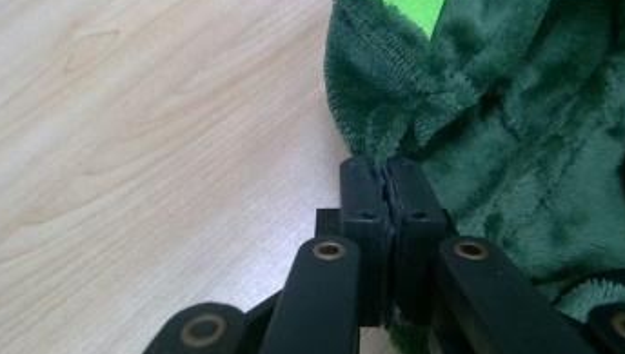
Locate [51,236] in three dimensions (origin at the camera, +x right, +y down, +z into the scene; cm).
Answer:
(-10.7, 2.5, 16.9)

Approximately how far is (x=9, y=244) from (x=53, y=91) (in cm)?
7.1

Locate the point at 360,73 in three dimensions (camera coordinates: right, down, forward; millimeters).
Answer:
(13, -28, 106)

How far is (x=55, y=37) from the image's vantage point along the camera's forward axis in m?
0.200

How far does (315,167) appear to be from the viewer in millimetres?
169

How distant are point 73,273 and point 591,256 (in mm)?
186

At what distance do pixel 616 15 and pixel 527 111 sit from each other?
0.051 m

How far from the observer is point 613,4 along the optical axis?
0.437 ft

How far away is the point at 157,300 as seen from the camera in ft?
0.516

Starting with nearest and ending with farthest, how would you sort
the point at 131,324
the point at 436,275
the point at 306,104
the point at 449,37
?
the point at 436,275, the point at 449,37, the point at 131,324, the point at 306,104

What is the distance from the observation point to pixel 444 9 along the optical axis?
3.84 inches

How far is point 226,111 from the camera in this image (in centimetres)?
18.0

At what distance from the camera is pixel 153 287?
159mm

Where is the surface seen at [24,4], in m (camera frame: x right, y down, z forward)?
(-0.149, -0.090, 0.208)

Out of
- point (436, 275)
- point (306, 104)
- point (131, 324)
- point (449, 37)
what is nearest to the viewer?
point (436, 275)

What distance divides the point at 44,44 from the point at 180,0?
0.070m

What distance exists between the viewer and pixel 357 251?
0.072m

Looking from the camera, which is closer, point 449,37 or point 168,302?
point 449,37

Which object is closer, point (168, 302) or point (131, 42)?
point (168, 302)

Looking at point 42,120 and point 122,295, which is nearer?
point 122,295

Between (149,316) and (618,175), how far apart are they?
18.5cm

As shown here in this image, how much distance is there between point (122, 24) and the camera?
0.655 feet

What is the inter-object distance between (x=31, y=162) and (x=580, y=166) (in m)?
0.223
